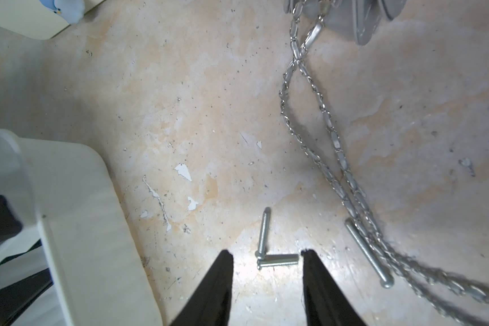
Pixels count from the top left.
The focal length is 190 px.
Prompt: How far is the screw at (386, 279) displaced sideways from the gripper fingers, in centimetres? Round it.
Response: 8 cm to the right or so.

